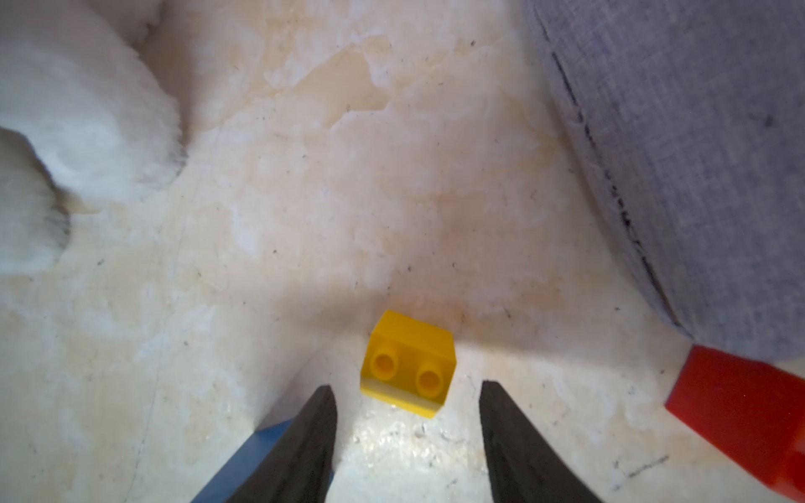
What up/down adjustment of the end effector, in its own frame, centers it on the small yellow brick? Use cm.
To line the gripper up with the small yellow brick in its own frame, it must move 0.7 centimetres up.
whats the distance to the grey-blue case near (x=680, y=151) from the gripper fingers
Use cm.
The grey-blue case lies roughly 11.3 centimetres from the fingertips.
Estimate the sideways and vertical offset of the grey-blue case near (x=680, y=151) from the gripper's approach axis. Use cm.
The alignment correction needed for the grey-blue case near (x=680, y=151) in the gripper's own frame is 8.1 centimetres right and 7.4 centimetres up.
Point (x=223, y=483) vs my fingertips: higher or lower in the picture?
Point (x=223, y=483) is lower in the picture.
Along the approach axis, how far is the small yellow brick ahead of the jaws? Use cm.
The along-axis distance from the fingertips to the small yellow brick works out to 1.0 centimetres.
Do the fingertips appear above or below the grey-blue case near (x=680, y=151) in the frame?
In the frame, the fingertips are below the grey-blue case near (x=680, y=151).
